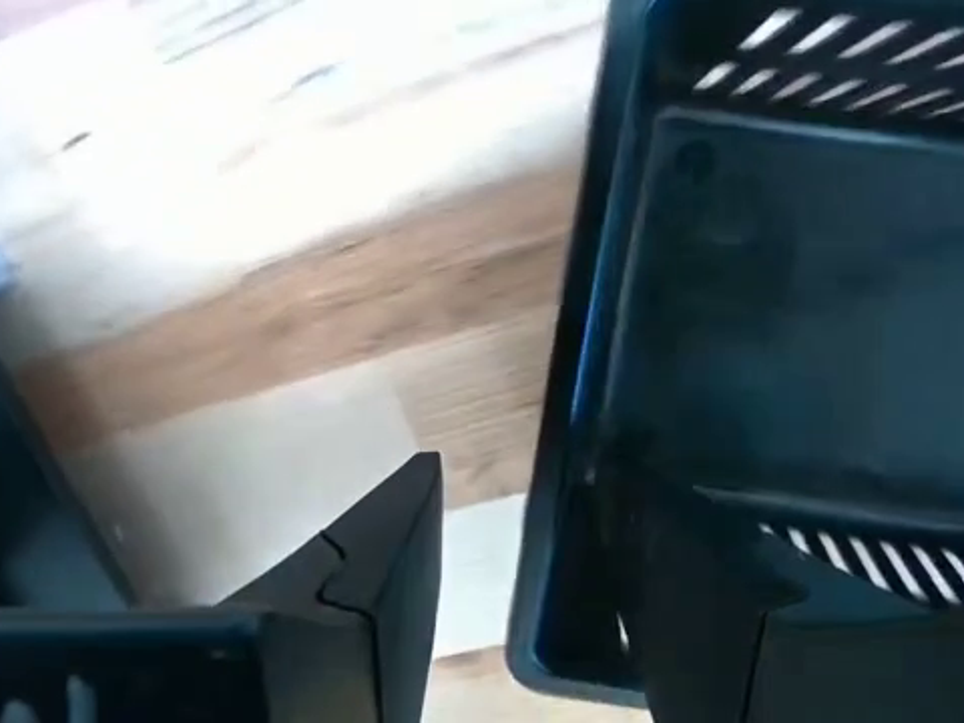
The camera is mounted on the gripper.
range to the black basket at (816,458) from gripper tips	82 mm
